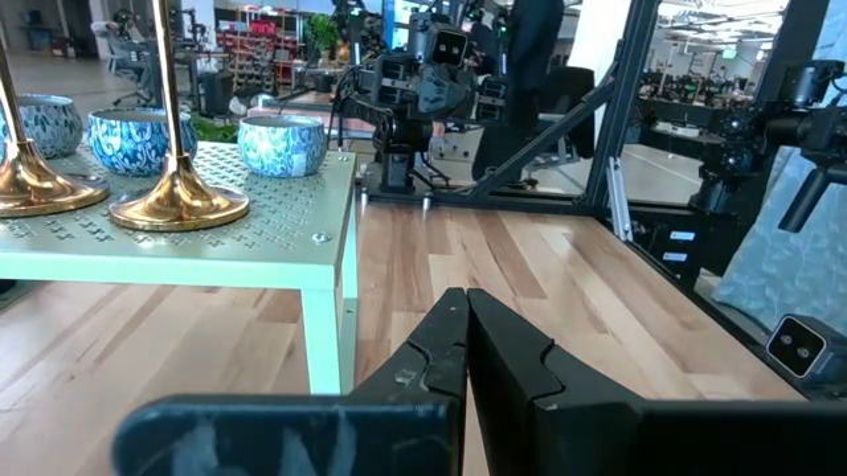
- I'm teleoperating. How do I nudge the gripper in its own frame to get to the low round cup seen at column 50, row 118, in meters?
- Using the gripper's own axes, the move from the fingertips to the low round cup seen at column 50, row 118 is 0.26 meters to the left, 0.04 meters up and 0.20 meters forward.
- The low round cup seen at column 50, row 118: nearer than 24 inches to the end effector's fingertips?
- Yes.
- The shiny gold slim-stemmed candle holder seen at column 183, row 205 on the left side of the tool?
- Yes.
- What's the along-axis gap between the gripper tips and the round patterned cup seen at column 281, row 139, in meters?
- 0.20 meters.
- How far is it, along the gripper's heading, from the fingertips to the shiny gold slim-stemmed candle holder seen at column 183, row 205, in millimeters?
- Something like 101 millimeters.
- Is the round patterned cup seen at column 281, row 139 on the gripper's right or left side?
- The answer is left.
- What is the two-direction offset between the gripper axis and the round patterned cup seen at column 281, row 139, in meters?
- It's 0.11 meters to the left and 0.02 meters up in the gripper's frame.
